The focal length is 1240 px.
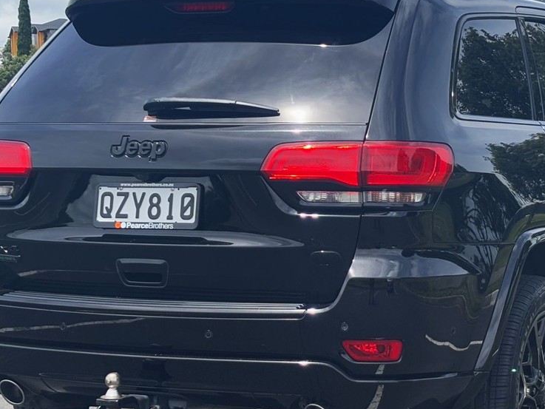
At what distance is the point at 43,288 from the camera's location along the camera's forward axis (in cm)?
428

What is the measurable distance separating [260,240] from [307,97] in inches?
19.4

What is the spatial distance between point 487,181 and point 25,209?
5.18ft

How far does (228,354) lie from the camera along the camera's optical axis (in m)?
3.96

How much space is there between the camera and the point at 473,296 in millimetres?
3981

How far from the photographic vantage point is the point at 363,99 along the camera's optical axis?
3.95 meters

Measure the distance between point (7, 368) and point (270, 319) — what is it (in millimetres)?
1039

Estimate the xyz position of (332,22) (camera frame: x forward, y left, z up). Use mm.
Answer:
(4145, -200, 606)

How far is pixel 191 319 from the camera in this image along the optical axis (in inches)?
156

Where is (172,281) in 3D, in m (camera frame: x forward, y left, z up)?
(4.02, 0.32, -0.25)

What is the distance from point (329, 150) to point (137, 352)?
36.2 inches

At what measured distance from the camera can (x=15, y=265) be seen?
14.2ft

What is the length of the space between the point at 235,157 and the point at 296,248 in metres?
0.36

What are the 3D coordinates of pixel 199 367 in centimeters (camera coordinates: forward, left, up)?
(399, 23, -52)

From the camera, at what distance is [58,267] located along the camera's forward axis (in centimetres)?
422

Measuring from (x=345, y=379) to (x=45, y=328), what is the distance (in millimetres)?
1053

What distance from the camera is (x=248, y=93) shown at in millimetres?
4095

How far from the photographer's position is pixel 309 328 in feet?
12.6
